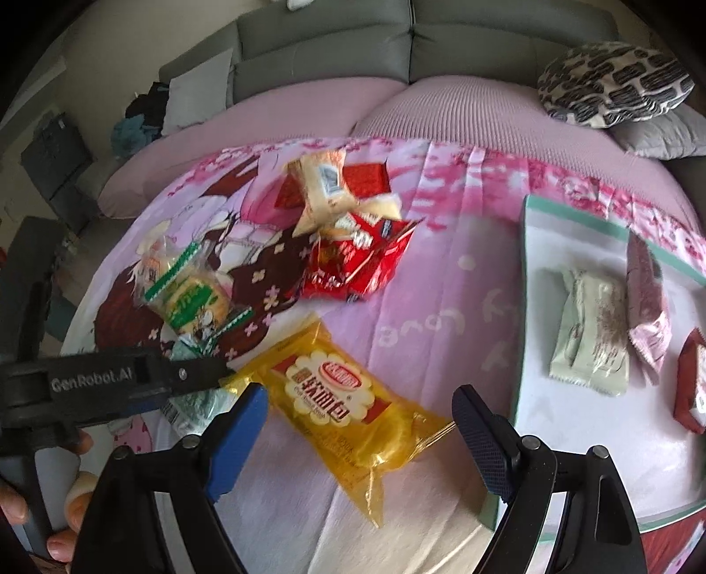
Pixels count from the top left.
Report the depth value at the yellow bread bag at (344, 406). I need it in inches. 4.3 inches
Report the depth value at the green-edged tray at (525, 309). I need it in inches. 5.1 inches
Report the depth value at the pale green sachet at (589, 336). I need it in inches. 4.7 inches
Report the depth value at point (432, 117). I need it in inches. 13.6 inches
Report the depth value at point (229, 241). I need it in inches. 9.8 inches
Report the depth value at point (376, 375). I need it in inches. 6.2 inches
